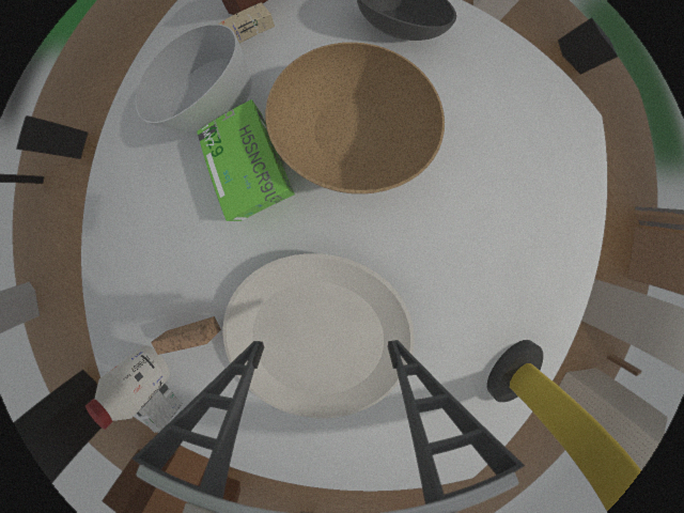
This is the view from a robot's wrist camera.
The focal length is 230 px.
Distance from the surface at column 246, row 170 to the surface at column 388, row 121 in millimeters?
122 mm
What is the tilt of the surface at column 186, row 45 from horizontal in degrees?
86°
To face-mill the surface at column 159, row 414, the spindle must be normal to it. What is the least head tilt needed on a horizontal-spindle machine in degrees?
0°
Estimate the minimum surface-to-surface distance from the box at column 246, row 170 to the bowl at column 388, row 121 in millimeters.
8 mm
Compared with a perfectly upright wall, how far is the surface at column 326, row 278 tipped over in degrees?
64°
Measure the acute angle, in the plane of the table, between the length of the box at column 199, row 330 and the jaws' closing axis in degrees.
18°
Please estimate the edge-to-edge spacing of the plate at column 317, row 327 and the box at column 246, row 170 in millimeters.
42 mm
